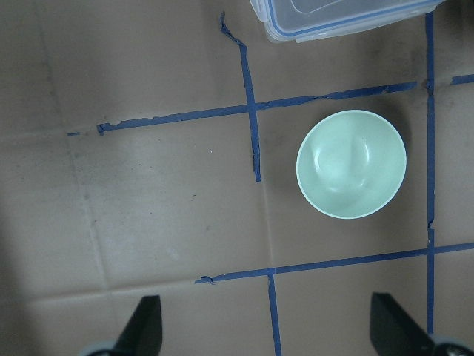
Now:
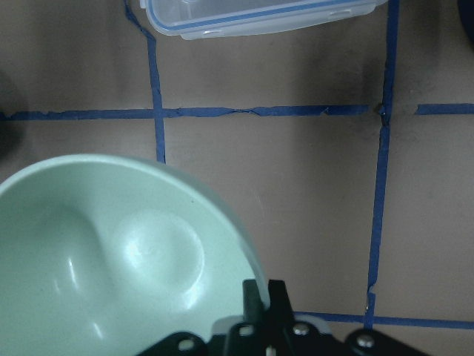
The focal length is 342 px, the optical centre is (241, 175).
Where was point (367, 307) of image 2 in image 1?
[429, 240]
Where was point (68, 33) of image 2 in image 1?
[170, 48]
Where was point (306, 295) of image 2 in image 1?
[381, 240]
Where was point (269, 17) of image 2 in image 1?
[363, 20]
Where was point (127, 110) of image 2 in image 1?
[224, 108]
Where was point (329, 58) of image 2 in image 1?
[385, 49]
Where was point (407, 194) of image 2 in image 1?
[451, 146]
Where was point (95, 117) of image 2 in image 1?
[197, 117]
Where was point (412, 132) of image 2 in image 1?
[450, 98]
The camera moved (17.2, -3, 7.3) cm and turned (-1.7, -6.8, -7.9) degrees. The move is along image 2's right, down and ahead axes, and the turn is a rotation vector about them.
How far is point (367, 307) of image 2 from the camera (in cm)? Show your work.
In image 1: (429, 240)
Lens distortion: small
With the camera's turn undone = (429, 240) rotated by (1.7, 6.8, 7.9) degrees = (473, 264)
Shift in x = 473 - 367 = 106 px
Pixels from centre = 473 - 241 = 232 px
Depth = (focal length * move right - pixels from centre * move ahead) / shift = (342 * 17.2 - 232 * 7.3) / 106 = (5882.4 - 1693.6) / 106 = 4188.8 / 106 = 39.5 cm
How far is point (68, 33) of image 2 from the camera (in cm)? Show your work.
In image 1: (170, 48)
Lens distortion: small
With the camera's turn undone = (170, 48) rotated by (1.7, 6.8, 7.9) degrees = (229, 32)
Shift in x = 229 - 68 = 161 px
Pixels from centre = 229 - 241 = -12 px
Depth = (focal length * move right - pixels from centre * move ahead) / shift = (342 * 17.2 - (-12) * 7.3) / 161 = (5882.4 - (-87.6)) / 161 = 5970 / 161 = 37.1 cm
